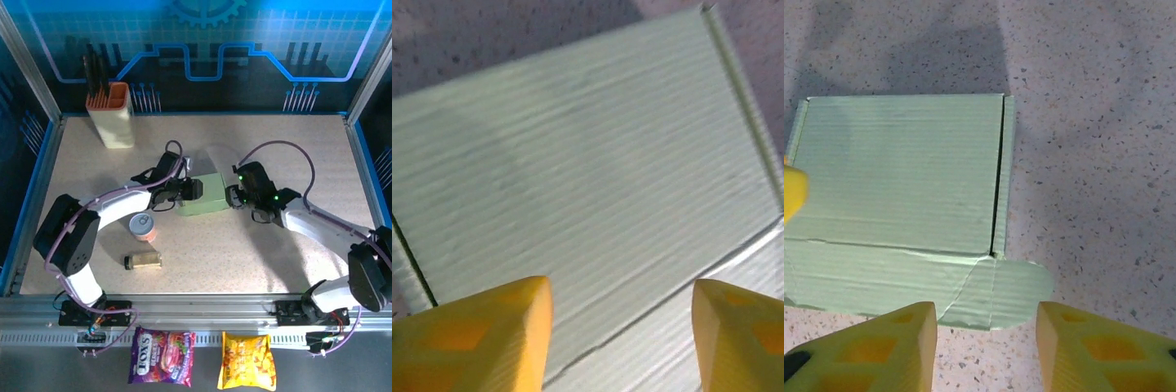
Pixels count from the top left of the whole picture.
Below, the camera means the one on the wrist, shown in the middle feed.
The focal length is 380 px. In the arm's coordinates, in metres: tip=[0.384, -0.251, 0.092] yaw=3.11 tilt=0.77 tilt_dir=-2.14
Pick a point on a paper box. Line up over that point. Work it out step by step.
Paper box: at (558, 169)
Where the gripper would land: (570, 277)
Gap right in the image ≈ -0.006 m
Gap up in the image ≈ 0.036 m
Image right, in the arm's axes = (cos(yaw), sin(yaw)) = (cos(3.11), sin(3.11)) = (-1.000, 0.032)
Image up, in the arm's axes = (-sin(yaw), cos(yaw)) = (-0.032, -1.000)
Move = gap right * image right + gap up * image up = -0.006 * (-1.000, 0.032) + 0.036 * (-0.032, -1.000) = (0.005, -0.036) m
Goal = tip + move = (0.384, -0.251) + (0.005, -0.036) = (0.389, -0.287) m
Distance to move = sqrt(0.005^2 + (-0.036)^2) = 0.036 m
Lined up before the move (within 0.02 m)? 0.036 >= 0.02, so no
